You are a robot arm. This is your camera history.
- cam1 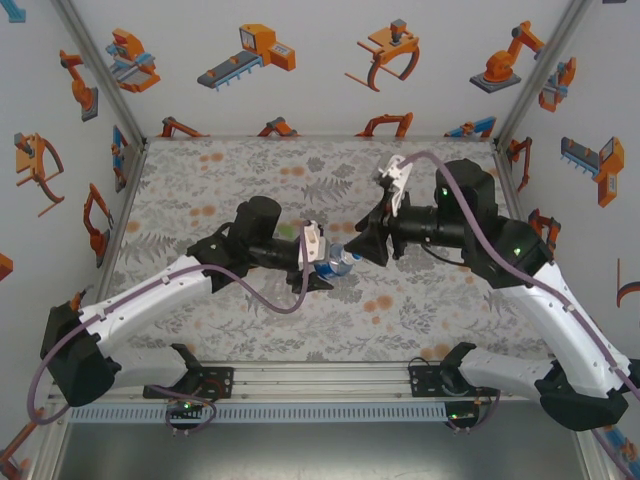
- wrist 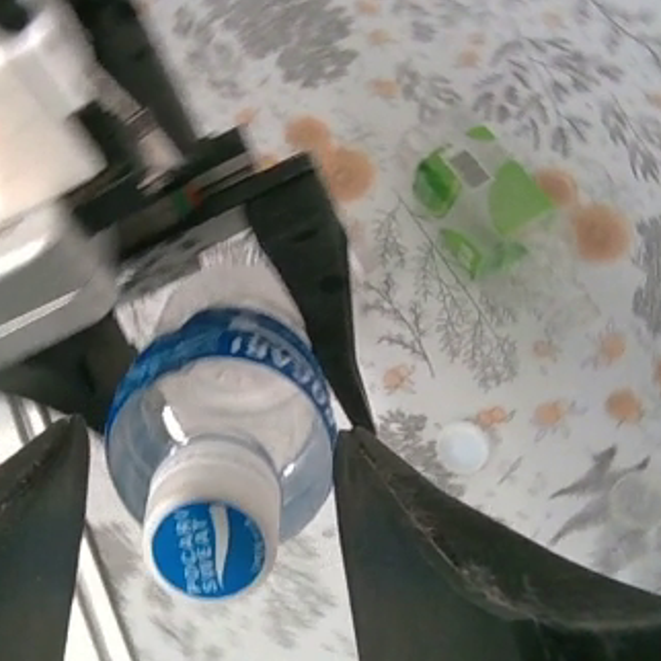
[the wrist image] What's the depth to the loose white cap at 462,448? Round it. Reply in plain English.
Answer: The camera's distance to the loose white cap at 462,448 comes out to 0.49 m.
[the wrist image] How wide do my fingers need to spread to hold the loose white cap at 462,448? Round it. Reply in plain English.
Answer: Measured across, the loose white cap at 462,448 comes to 0.03 m.
